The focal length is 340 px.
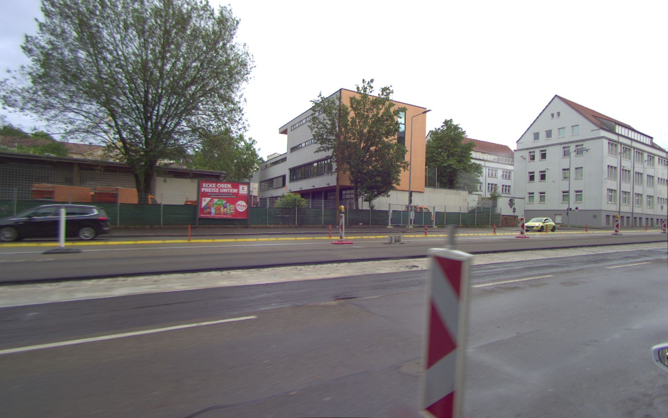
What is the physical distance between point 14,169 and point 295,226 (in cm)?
2330

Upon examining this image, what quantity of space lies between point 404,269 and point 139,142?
1862 cm

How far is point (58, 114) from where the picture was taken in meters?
20.4

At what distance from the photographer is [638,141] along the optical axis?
65073 mm

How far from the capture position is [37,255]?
9.03m

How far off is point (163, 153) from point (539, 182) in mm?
64083

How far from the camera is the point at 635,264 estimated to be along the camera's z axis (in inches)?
410

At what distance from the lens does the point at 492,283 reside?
7340 mm

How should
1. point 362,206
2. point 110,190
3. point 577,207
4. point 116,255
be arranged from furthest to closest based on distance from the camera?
1. point 577,207
2. point 362,206
3. point 110,190
4. point 116,255

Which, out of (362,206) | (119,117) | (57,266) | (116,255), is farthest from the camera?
(362,206)

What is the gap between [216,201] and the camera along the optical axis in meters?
25.1

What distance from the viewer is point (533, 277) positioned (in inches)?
319

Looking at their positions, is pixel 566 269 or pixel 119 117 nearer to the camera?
pixel 566 269

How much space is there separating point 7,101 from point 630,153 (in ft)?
273

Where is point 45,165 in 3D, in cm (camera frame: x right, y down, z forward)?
(-2450, -370, 2882)

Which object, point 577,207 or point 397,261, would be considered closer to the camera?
point 397,261

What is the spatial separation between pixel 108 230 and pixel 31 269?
10.4m

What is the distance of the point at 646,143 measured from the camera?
6712cm

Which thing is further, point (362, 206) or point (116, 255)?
point (362, 206)

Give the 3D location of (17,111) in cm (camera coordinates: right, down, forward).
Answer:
(-1762, -530, 1889)

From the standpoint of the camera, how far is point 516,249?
45.6ft

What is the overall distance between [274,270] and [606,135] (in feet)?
223

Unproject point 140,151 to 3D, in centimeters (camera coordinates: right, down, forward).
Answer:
(-1368, -399, 2384)
